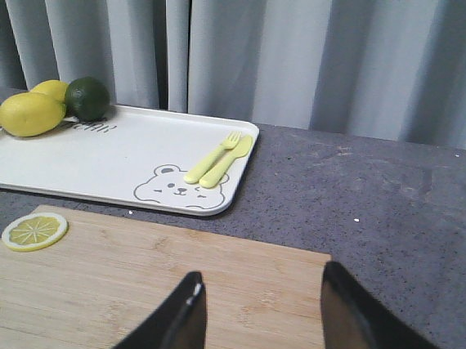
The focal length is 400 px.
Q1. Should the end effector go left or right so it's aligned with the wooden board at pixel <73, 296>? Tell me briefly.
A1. It's left for the wooden board at pixel <73, 296>.

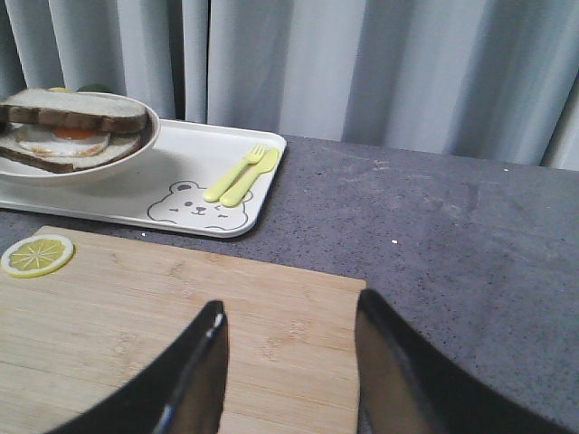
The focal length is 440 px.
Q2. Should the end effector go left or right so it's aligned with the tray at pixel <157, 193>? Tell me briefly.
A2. It's left for the tray at pixel <157, 193>.

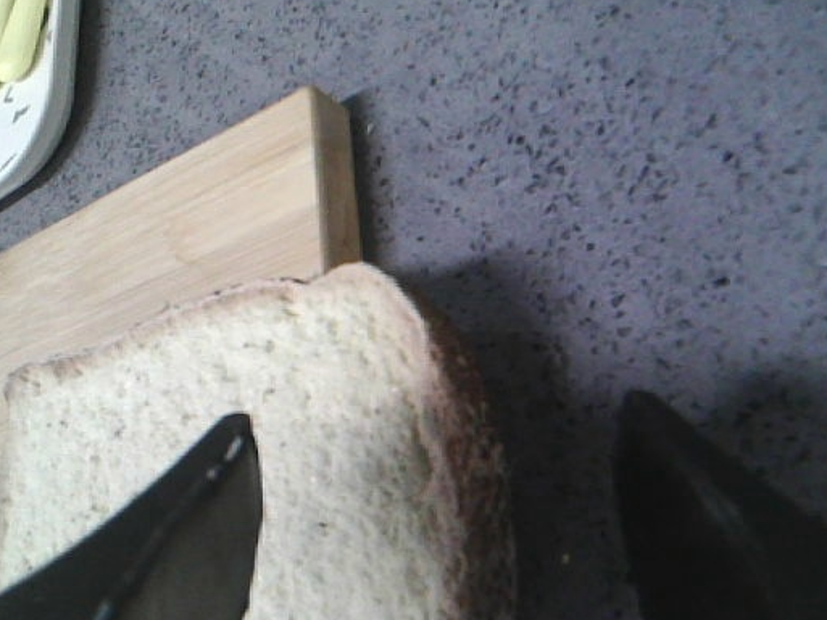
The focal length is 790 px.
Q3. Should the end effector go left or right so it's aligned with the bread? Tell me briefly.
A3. It's left for the bread.

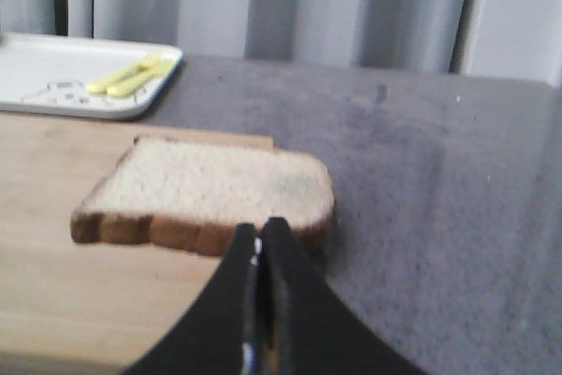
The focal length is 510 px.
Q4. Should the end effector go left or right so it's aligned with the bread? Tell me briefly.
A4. It's left for the bread.

